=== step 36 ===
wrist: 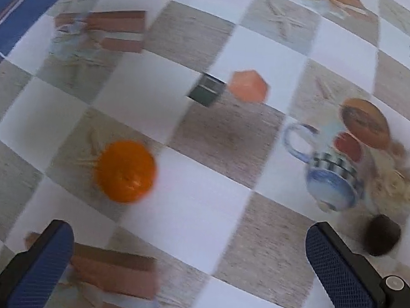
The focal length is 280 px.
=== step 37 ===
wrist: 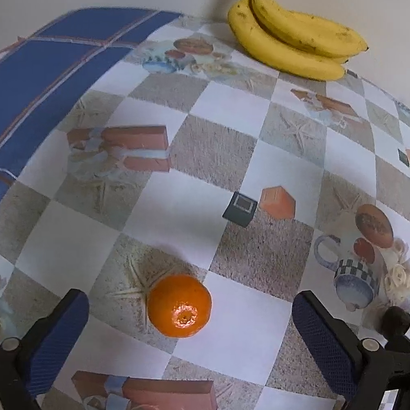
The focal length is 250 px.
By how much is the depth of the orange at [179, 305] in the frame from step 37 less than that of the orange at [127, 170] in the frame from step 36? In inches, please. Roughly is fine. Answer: 1
